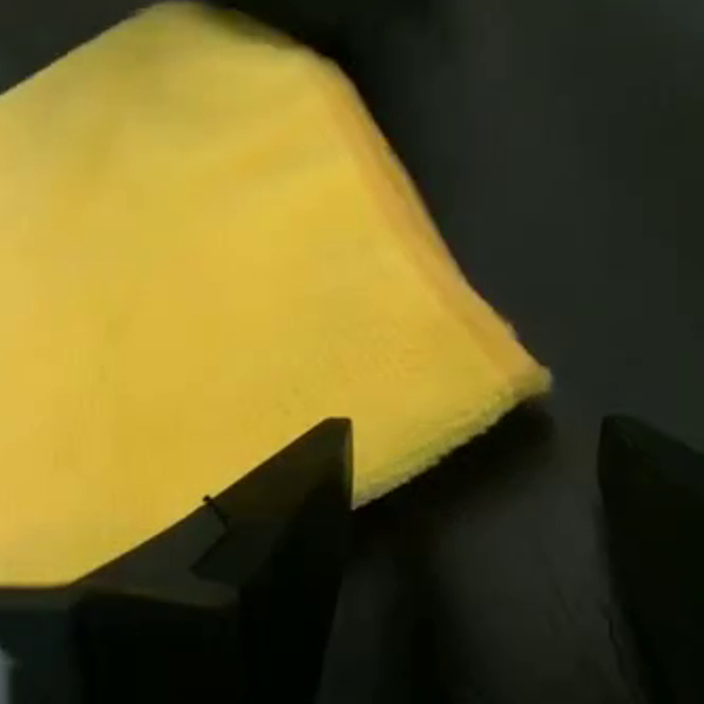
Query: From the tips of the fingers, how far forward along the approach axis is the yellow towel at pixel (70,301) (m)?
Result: 0.068 m.
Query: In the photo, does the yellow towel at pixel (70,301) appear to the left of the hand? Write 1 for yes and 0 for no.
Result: 1
